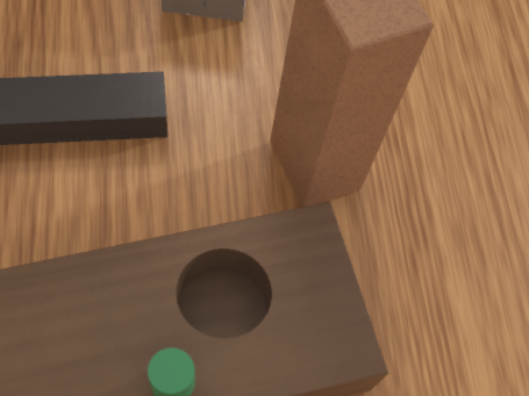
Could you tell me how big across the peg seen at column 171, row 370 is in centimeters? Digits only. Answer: 1.5
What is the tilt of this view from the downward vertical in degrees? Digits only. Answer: 29
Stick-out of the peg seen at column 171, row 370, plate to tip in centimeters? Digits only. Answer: 1.7
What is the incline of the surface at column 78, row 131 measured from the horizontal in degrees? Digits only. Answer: 90
